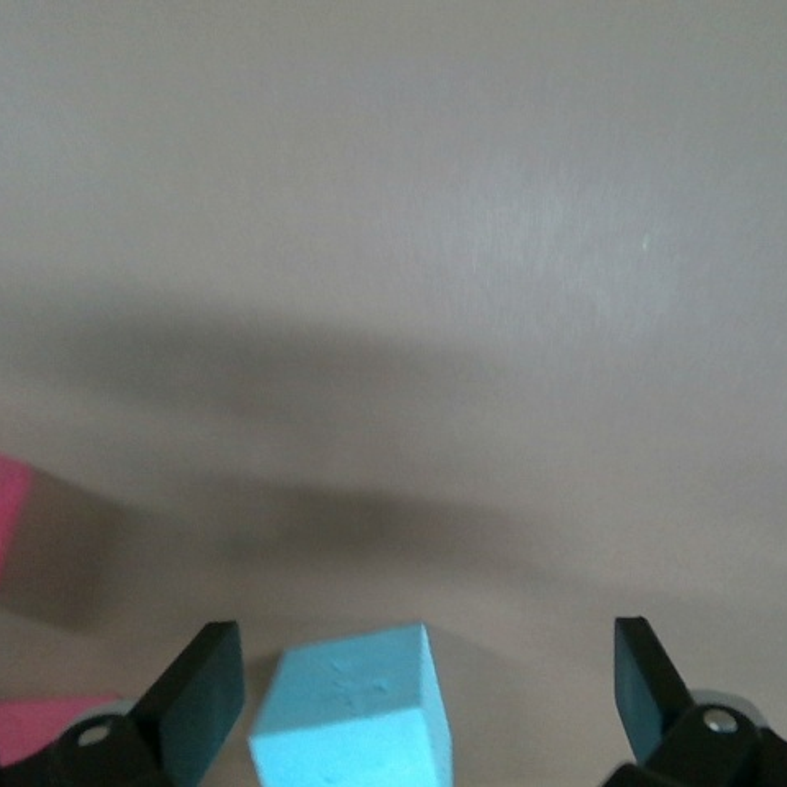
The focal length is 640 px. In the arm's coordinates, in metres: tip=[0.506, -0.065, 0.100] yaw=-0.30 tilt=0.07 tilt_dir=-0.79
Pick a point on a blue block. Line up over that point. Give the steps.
Blue block: at (351, 712)
Going straight down, the gripper lands at: (428, 501)
Error right in the image: about -0.028 m
Error up in the image: about -0.059 m
Image right, in the arm's axes = (cos(yaw), sin(yaw)) = (cos(-0.30), sin(-0.30)) = (0.955, -0.296)
Image up, in the arm's axes = (-sin(yaw), cos(yaw)) = (0.296, 0.955)
Move = error right * image right + error up * image up = -0.028 * (0.955, -0.296) + (-0.059) * (0.296, 0.955) = (-0.044, -0.048) m
Goal = tip + move = (0.506, -0.065) + (-0.044, -0.048) = (0.462, -0.113) m
Distance to move = sqrt((-0.044)^2 + (-0.048)^2) = 0.065 m
Already lined up (within 0.02 m)? 0.065 >= 0.02, so no
